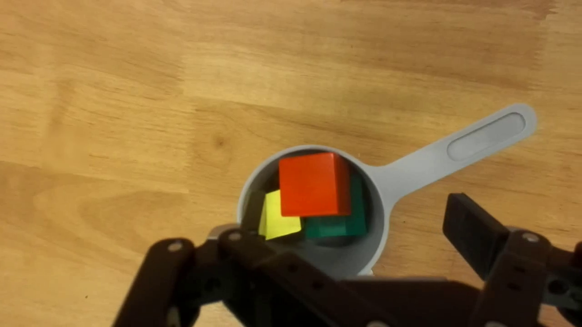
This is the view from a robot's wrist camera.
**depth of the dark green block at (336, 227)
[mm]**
169 mm

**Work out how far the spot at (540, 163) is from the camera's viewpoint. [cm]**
22.0 cm

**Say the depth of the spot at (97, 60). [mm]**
267 mm

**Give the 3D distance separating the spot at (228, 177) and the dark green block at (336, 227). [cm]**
11.6 cm

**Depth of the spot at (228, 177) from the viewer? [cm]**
25.7 cm

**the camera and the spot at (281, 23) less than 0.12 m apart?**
no

